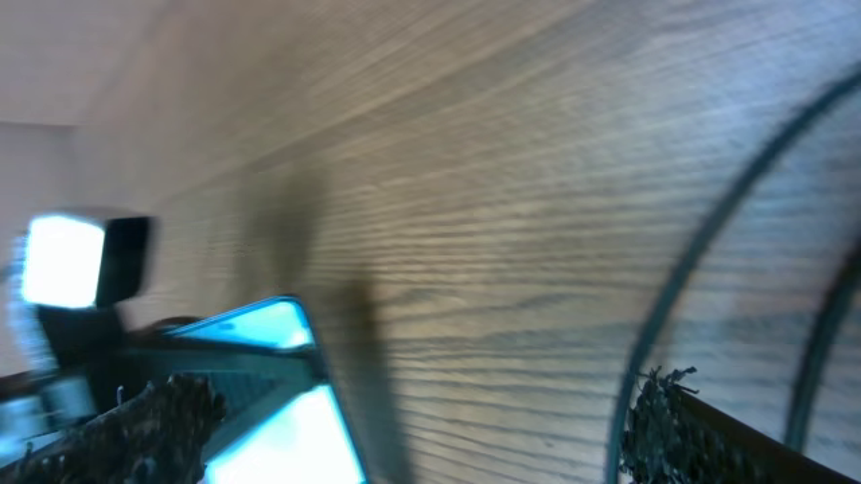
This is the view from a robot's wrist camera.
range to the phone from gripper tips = 6.1 inches
